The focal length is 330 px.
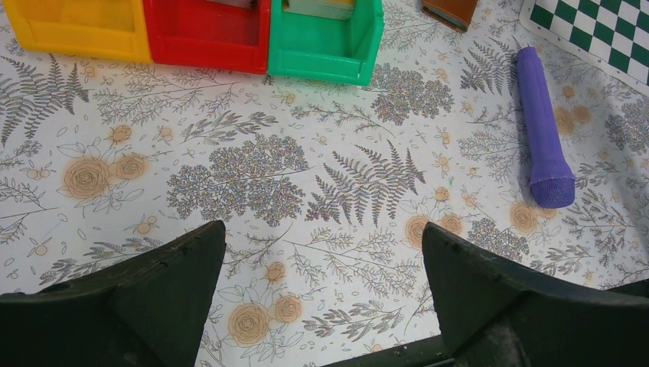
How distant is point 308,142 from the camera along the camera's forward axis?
0.387 m

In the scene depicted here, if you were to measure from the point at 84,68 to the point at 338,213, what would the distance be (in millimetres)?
323

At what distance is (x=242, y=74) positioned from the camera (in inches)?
15.47

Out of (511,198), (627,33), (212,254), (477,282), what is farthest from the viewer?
(627,33)

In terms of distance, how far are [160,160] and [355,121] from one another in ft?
0.744

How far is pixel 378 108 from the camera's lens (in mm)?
418

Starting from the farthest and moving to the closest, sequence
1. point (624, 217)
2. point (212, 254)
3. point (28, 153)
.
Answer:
point (624, 217), point (28, 153), point (212, 254)

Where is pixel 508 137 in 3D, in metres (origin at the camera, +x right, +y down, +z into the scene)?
(0.250, -0.068, 0.448)

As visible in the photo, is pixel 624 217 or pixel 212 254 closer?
pixel 212 254

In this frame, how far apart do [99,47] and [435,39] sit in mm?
416

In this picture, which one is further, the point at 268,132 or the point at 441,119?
the point at 441,119

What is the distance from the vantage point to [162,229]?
0.332 m

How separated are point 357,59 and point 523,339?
370 mm

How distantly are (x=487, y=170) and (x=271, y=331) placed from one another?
329 millimetres

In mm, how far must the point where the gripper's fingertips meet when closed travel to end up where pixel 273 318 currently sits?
220

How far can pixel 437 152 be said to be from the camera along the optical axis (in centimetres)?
41.9

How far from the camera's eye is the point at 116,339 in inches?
2.86

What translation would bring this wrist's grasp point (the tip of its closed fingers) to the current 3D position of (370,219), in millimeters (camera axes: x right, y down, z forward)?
(53, 18, 229)

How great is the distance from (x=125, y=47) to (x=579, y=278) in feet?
1.955

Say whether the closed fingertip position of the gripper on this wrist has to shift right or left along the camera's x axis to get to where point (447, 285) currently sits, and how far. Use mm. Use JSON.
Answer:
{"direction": "right", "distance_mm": 45}

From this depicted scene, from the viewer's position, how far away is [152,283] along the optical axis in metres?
0.087

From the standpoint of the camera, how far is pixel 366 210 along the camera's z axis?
14.96 inches

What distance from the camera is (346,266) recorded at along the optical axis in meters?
0.359

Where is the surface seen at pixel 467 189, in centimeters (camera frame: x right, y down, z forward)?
(17.8, 0.3, 41.4)

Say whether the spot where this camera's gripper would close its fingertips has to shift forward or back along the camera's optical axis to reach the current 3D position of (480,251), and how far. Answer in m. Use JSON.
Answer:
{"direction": "back", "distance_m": 0.043}

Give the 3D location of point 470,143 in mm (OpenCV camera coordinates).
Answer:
(191, -58, 433)
